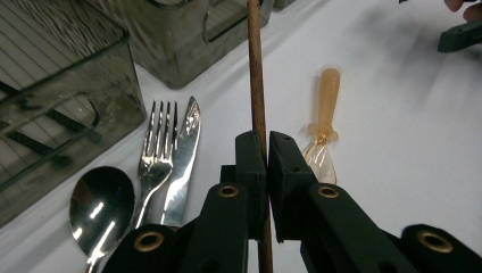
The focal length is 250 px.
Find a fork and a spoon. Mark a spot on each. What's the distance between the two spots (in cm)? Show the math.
Fork: at (155, 170), depth ≈ 17.3 cm
Spoon: at (102, 196), depth ≈ 14.4 cm
Difference in the image plane ≈ 2.4 cm
Depth difference = 17.3 − 14.4 = 2.9 cm
Distance = √(difference in the image plane² + depth difference²) = √(2.4² + 2.9²) = 3.8 cm
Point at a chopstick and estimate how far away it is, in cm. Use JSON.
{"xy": [265, 253], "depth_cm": 8.6}
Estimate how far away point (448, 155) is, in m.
0.226
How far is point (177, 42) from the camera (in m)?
0.175
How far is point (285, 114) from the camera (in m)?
0.220
